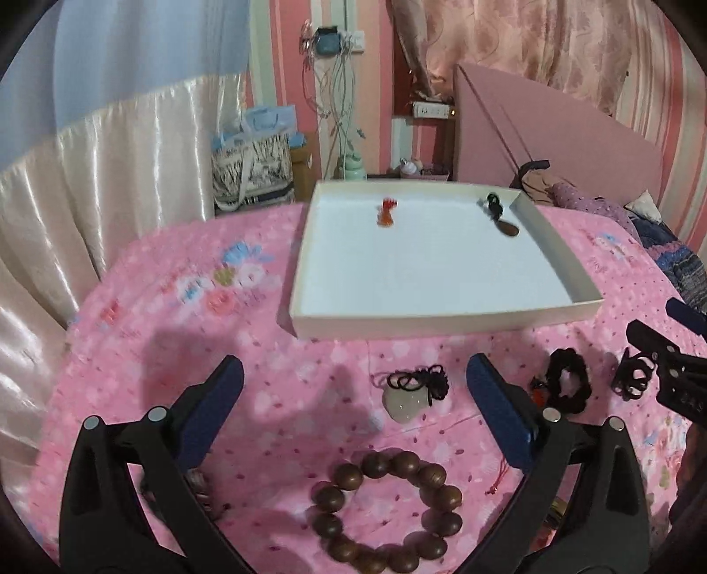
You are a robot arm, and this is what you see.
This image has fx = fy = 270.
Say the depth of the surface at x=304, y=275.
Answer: 26.9 centimetres
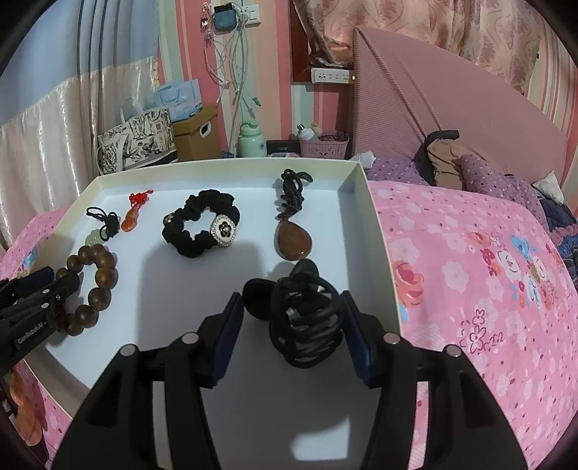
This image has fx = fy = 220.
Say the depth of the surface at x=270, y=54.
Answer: 63.0 centimetres
